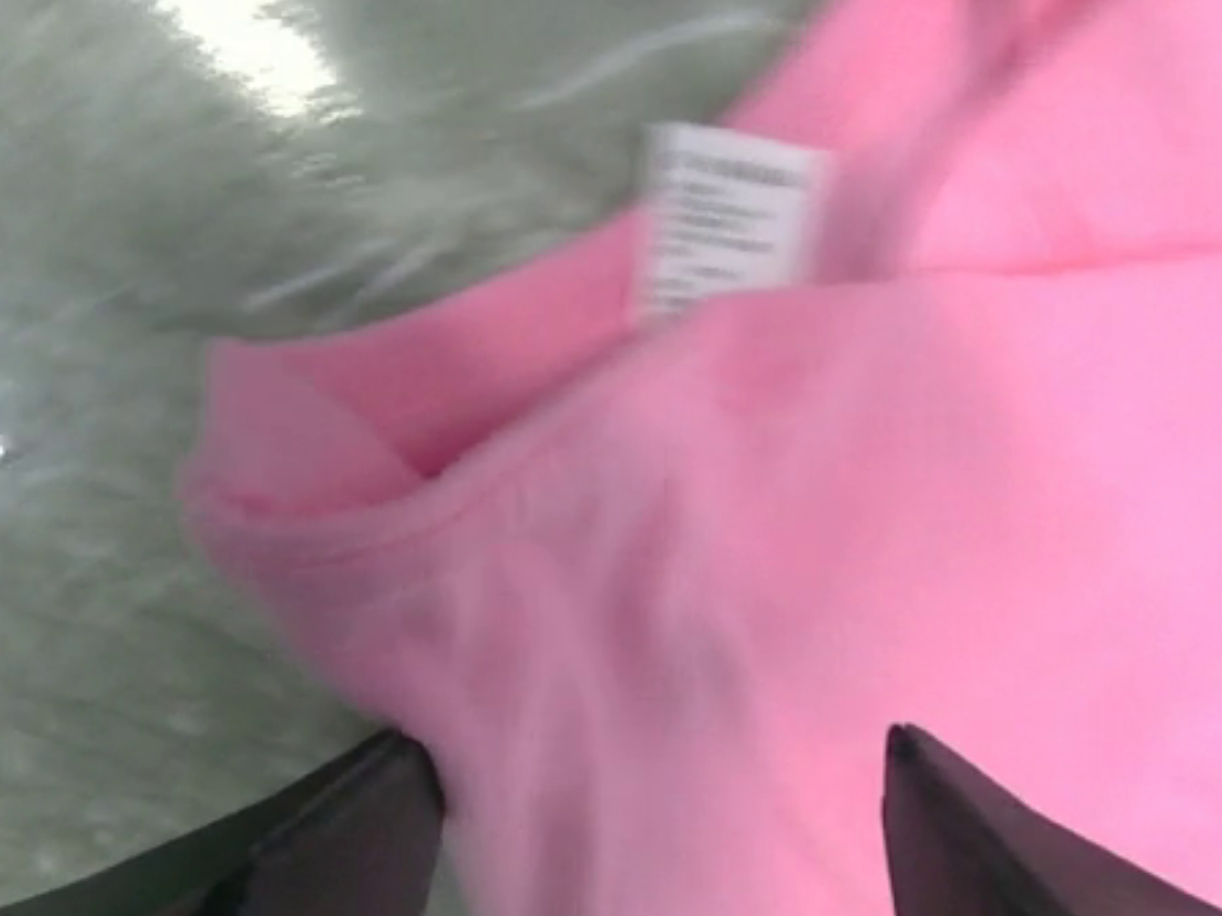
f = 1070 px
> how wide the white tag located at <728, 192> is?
Probably around 2.8 cm.
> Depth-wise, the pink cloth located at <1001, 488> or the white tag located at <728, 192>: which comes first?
the white tag
